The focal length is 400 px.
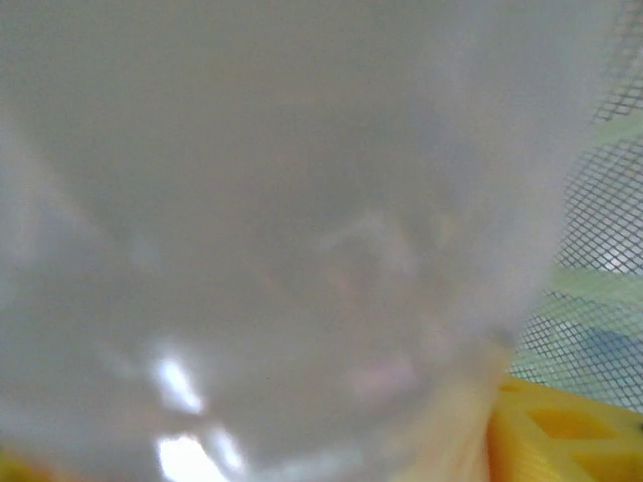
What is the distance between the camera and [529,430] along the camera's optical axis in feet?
0.21

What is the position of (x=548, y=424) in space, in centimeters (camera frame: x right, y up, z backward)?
(4.1, -3.3, -7.0)

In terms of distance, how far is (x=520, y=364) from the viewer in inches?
12.03

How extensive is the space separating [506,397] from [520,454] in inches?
0.52

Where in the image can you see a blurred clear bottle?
(301, 230)

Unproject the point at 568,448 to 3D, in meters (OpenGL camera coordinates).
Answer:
(0.036, -0.031, -0.058)

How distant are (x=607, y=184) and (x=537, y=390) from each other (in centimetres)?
28.7

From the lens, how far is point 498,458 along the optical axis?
2.74 inches

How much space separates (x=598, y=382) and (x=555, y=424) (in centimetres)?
31.4

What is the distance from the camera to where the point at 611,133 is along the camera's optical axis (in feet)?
0.95

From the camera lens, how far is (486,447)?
0.240ft

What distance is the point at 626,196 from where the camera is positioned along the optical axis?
0.29 m

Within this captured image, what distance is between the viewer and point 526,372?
1.008ft

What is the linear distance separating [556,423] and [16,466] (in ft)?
0.29

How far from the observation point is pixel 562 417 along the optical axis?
0.07 m
